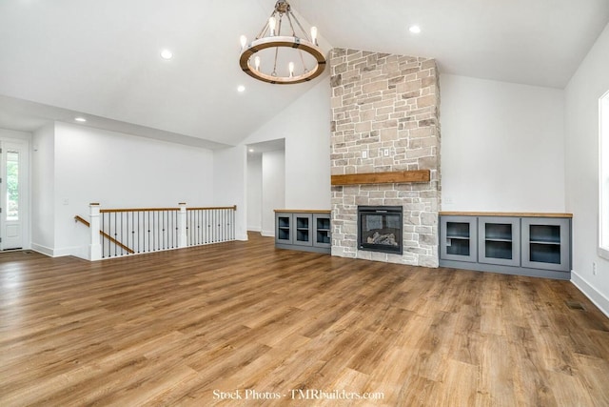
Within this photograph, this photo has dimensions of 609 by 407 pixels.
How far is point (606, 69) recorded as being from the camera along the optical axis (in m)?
2.87

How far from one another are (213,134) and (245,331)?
599 cm

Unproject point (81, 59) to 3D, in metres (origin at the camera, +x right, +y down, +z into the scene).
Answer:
(-3.28, -2.11, 4.39)

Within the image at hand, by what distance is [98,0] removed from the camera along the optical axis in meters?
3.82

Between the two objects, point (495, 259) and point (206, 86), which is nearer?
point (495, 259)

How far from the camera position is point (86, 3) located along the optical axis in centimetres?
380

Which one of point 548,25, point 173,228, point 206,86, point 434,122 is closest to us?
point 548,25

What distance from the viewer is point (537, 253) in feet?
14.7

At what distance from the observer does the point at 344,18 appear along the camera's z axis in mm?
4574

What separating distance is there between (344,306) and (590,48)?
3.85 m

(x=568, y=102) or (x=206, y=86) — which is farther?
(x=206, y=86)

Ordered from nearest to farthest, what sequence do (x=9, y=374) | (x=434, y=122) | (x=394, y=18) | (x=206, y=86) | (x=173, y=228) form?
1. (x=9, y=374)
2. (x=394, y=18)
3. (x=434, y=122)
4. (x=206, y=86)
5. (x=173, y=228)

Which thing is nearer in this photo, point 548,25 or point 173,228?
point 548,25

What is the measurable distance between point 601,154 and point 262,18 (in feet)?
16.4

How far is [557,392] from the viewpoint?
1.73 m

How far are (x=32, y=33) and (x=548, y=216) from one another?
24.1 ft

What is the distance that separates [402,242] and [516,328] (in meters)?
2.61

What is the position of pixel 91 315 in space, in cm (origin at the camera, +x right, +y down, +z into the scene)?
(-207, 108, 290)

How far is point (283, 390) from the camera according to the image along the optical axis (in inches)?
68.7

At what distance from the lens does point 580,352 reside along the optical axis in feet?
7.16

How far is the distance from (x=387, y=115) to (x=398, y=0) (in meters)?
2.01

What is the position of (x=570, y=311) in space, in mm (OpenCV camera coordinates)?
(2660, 1075, 2986)

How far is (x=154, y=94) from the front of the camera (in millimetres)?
5594
